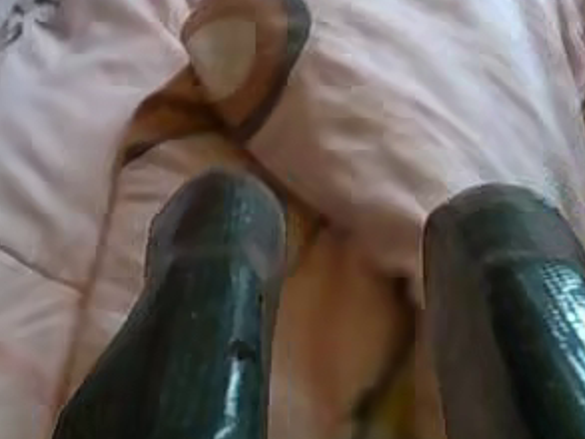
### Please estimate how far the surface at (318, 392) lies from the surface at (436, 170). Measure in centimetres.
My estimate is 7.6 centimetres.

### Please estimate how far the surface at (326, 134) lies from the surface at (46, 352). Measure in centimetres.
My estimate is 11.3 centimetres.

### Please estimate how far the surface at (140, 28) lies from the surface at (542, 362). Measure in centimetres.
My estimate is 34.0 centimetres.

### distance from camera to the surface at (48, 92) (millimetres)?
Somewhere near 336 millimetres.

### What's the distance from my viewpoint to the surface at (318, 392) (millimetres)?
238 millimetres or so.

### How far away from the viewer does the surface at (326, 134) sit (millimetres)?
Its depth is about 261 millimetres.

